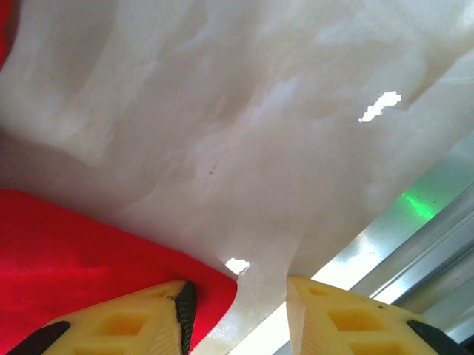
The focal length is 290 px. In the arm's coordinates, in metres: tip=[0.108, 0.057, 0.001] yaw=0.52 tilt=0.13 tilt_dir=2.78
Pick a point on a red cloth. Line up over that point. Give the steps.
Red cloth: pixel (67, 262)
Spot straight below the gripper: (239, 290)
Error right in the image ≈ -0.052 m
Error up in the image ≈ 0.012 m
Image right, in the arm's axes = (cos(yaw), sin(yaw)) = (cos(0.52), sin(0.52)) = (0.868, 0.497)
Image up, in the arm's axes = (-sin(yaw), cos(yaw)) = (-0.497, 0.868)
Move = error right × image right + error up × image up = -0.052 × (0.868, 0.497) + 0.012 × (-0.497, 0.868) = (-0.051, -0.015) m
Goal = tip + move = (0.108, 0.057) + (-0.051, -0.015) = (0.057, 0.042) m
Length of the move = √((-0.051)² + (-0.015)²) = 0.053 m
Lined up before the move (within 0.02 m)? 0.053 ≥ 0.02, so no
